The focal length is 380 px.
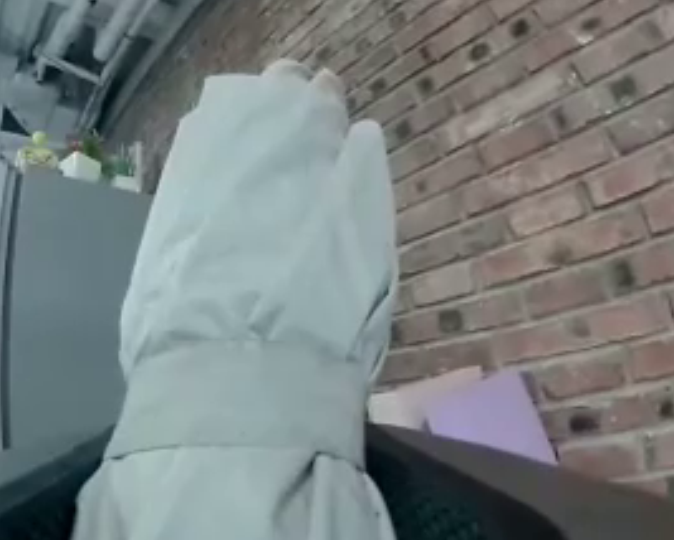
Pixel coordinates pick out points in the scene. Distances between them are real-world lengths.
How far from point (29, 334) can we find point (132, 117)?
1573mm

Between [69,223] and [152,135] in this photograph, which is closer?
[69,223]

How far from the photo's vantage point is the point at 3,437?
405 millimetres

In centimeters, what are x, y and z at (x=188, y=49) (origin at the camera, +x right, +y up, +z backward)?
(-57.6, 91.6, -133.7)

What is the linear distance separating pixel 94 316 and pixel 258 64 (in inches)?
33.71

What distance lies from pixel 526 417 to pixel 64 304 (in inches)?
28.74

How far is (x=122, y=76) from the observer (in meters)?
1.781

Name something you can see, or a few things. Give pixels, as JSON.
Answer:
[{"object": "folded pale grey umbrella", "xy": [243, 369]}]

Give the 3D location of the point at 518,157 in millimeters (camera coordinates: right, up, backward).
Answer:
(298, 174, -602)

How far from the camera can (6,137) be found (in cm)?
93.2

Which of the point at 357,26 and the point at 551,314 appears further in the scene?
the point at 357,26

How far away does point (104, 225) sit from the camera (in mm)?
633

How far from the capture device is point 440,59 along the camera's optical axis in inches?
27.08

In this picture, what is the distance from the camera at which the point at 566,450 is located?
528mm

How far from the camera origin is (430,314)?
2.224ft

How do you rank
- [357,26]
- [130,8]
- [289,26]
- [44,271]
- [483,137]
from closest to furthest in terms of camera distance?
[44,271] → [483,137] → [357,26] → [289,26] → [130,8]

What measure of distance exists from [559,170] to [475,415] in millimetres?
385

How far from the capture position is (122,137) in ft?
5.622
